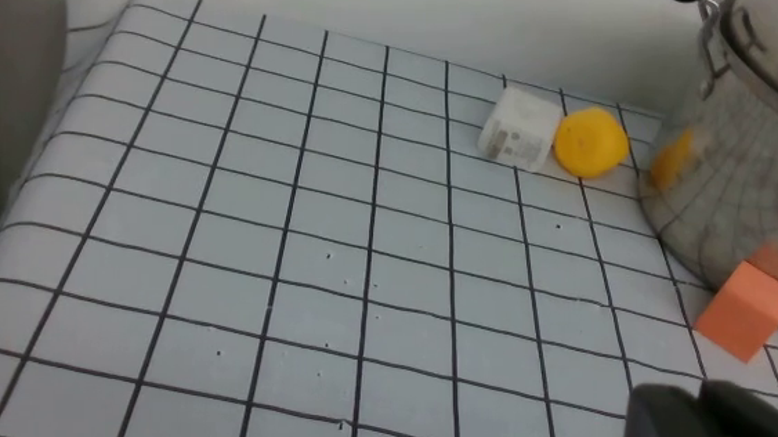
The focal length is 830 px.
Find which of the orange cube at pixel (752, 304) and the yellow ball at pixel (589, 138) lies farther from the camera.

The yellow ball.

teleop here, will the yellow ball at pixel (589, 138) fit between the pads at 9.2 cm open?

Yes.

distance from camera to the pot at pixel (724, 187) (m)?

About 0.529 m.

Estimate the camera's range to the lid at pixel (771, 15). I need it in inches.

About 20.9 in.

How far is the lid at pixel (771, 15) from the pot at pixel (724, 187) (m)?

About 0.113 m.

